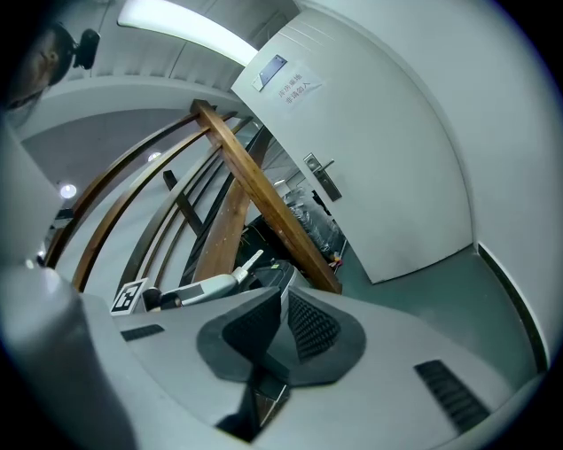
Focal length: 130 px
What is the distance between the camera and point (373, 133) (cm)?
about 56.4 centimetres

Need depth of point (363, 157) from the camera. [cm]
about 65.4 centimetres

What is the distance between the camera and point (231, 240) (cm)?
about 82.3 centimetres

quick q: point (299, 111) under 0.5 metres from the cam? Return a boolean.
false

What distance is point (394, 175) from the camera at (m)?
about 0.610 metres

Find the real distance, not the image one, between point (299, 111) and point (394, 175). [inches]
about 27.3 inches

